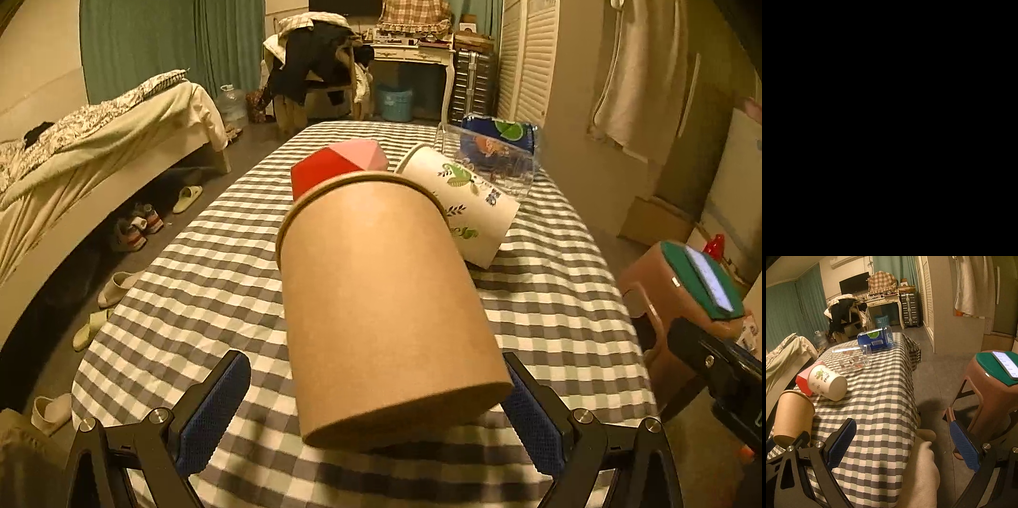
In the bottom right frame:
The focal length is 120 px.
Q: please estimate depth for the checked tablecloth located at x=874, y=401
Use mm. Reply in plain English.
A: In this image, the depth of the checked tablecloth located at x=874, y=401 is roughly 209 millimeters.
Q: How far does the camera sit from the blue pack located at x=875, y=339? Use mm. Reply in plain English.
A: From the lens, the blue pack located at x=875, y=339 is about 352 millimeters away.
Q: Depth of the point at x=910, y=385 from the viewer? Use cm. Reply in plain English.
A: The distance from the camera to the point at x=910, y=385 is 28.5 centimeters.
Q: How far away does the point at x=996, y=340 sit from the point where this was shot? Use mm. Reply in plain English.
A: In camera coordinates, the point at x=996, y=340 has a depth of 996 millimeters.
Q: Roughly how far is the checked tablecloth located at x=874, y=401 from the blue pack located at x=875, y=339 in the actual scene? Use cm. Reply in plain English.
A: The distance separating the checked tablecloth located at x=874, y=401 and the blue pack located at x=875, y=339 is roughly 22.0 centimeters.
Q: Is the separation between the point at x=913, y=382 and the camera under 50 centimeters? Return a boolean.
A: false
